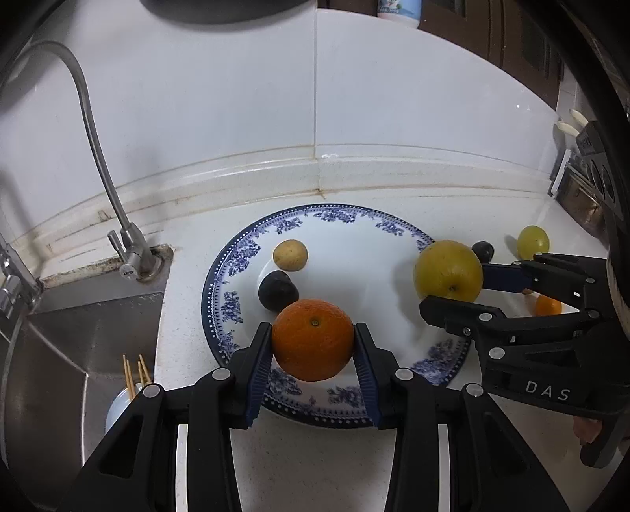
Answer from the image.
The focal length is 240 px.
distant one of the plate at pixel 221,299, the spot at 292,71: the spot at 292,71
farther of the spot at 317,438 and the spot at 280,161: the spot at 280,161
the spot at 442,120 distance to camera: 28 centimetres
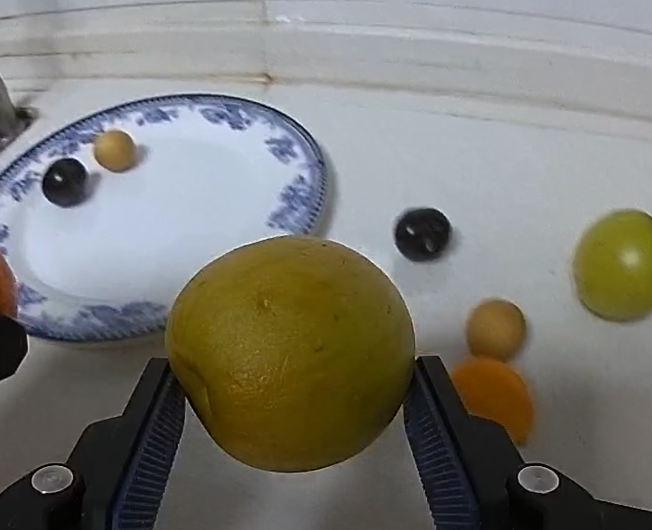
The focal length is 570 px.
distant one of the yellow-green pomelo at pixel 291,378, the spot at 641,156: the spot at 641,156
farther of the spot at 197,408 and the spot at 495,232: the spot at 495,232
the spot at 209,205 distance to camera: 32 centimetres
